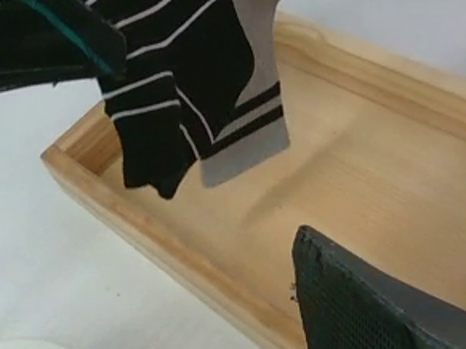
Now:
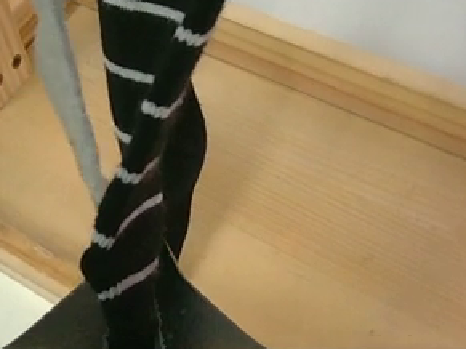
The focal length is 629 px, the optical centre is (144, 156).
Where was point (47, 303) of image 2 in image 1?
[177, 285]
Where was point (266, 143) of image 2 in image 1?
[389, 169]
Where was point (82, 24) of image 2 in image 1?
hidden
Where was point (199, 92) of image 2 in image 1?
[333, 121]
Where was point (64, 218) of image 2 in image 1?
[202, 220]
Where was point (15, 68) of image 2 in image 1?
hidden
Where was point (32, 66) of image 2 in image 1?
hidden
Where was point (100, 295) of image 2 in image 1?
on the gripper
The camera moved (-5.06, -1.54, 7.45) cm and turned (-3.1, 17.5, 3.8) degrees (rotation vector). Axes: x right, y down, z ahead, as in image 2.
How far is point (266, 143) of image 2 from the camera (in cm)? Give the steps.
Same point in image 1: (389, 169)
Lens distortion: small
With the camera's turn undone = (389, 169) rotated by (3.1, -17.5, -3.8) degrees = (185, 126)
Disparity in x = 185 - 266 = -81 px
Pixels from centre = 185 - 144 = 41 px
Depth = (focal length × move right - pixels from centre × move ahead) / disparity = (629 × (-5.06) - 41 × 7.45) / (-81) = (-3182.74 - 305.45) / (-81) = -3488.19 / (-81) = 43.1 cm
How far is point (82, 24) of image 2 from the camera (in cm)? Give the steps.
Same point in image 1: hidden, so can't triangulate
Depth by eye ≈ 50.9 cm
